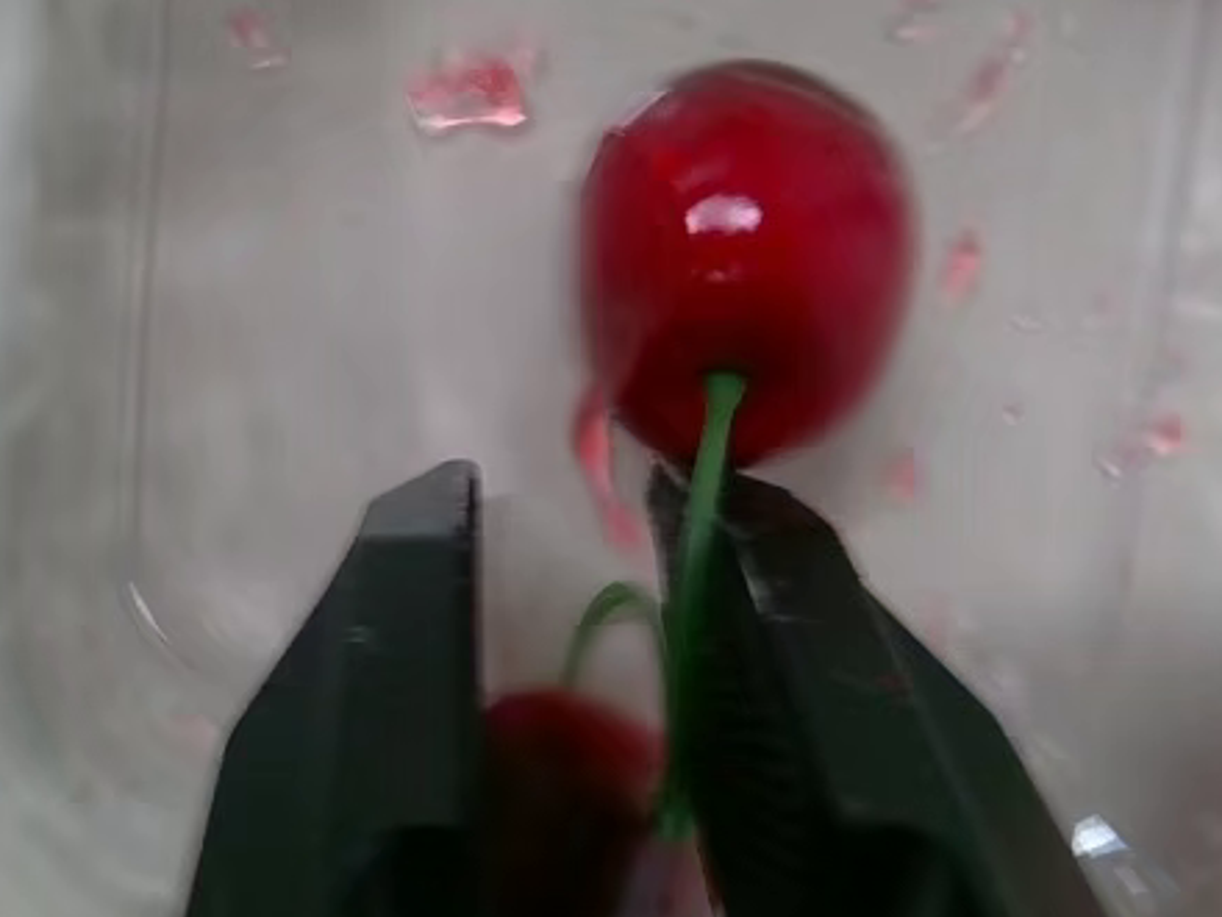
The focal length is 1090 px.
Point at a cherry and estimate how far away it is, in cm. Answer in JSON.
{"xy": [742, 207], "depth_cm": 8.7}
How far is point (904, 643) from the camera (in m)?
0.069
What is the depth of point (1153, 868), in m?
0.102
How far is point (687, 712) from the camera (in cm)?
8.3
